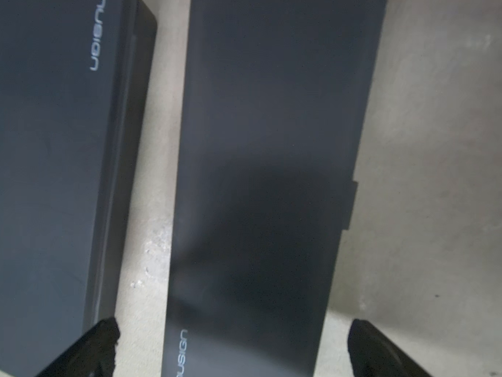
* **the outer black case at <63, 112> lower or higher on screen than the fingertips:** higher
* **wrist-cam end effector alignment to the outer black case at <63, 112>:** 7.8 centimeters left, 7.0 centimeters up
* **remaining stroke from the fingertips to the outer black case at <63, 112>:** 5.2 centimeters
